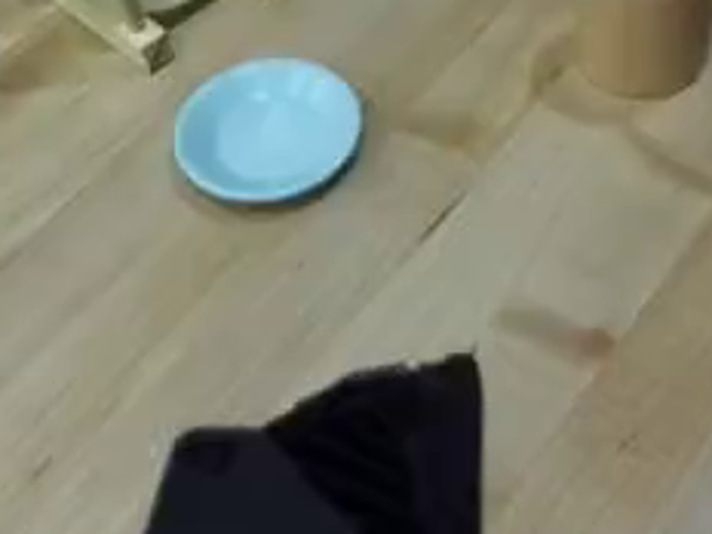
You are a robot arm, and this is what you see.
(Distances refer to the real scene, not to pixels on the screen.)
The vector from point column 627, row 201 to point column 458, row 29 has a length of 12.5cm.
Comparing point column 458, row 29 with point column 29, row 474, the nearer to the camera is point column 29, row 474.
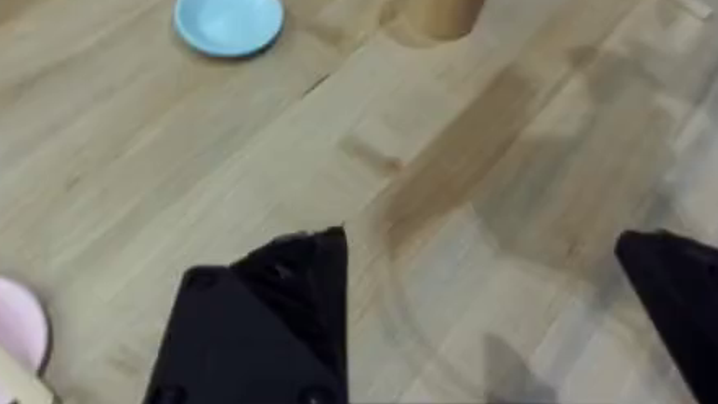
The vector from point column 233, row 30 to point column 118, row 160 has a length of 13.4cm.
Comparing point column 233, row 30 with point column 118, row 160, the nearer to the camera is point column 118, row 160.
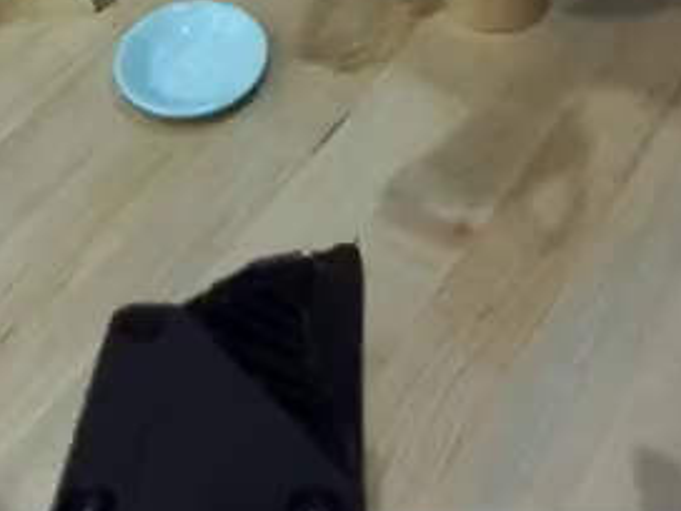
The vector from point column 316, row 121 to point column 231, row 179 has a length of 5.3cm.
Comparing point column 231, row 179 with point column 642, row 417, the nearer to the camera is point column 642, row 417.
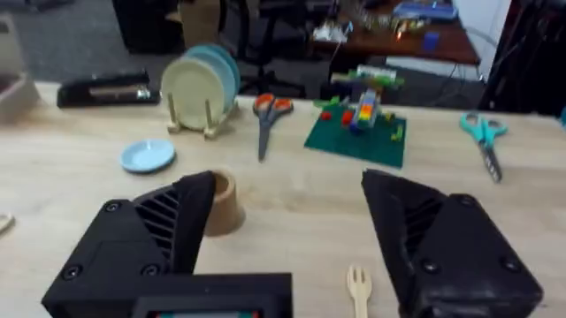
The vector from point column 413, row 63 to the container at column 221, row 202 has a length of 294.5cm.
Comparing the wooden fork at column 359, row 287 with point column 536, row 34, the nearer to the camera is the wooden fork at column 359, row 287.
